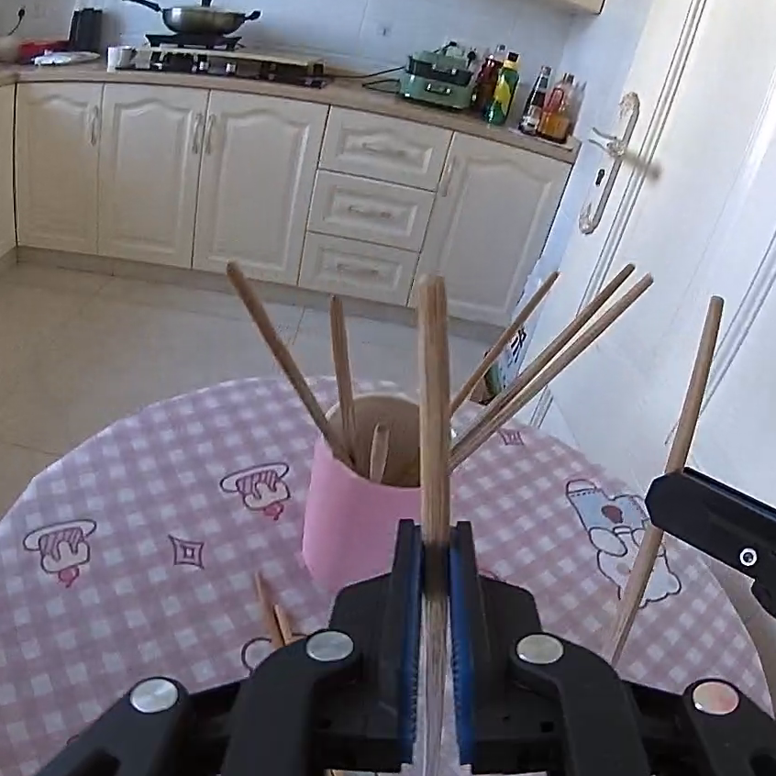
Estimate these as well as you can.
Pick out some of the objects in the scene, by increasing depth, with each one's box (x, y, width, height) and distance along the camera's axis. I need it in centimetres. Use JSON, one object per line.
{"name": "pink cup", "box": [303, 395, 117, 198], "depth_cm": 29.7}
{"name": "gas stove", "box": [132, 44, 197, 44], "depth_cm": 158.1}
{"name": "green electric cooker", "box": [400, 42, 76, 70], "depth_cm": 165.9}
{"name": "sauce bottle", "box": [538, 73, 36, 72], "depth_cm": 175.0}
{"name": "sauce bottle", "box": [485, 52, 35, 74], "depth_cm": 175.8}
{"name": "sauce bottle", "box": [471, 44, 36, 72], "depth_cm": 188.7}

